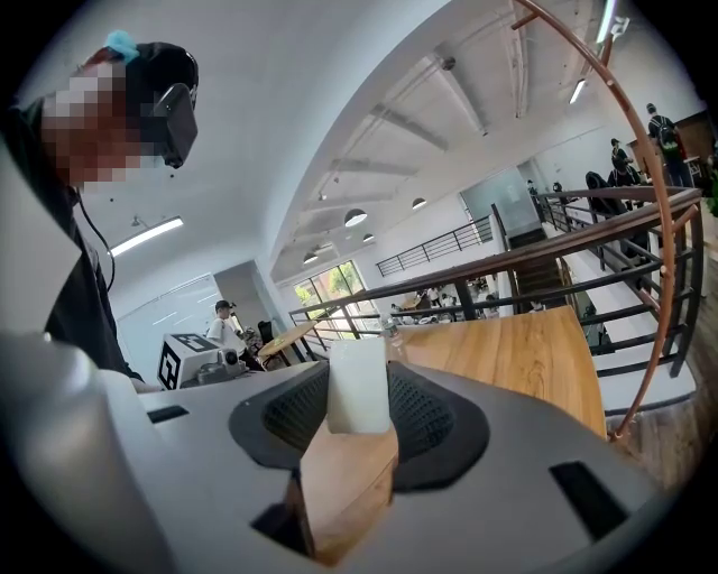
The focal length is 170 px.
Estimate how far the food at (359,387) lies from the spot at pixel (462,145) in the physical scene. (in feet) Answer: 20.4
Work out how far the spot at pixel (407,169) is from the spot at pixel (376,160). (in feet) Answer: 4.5
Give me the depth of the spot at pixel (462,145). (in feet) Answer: 12.1
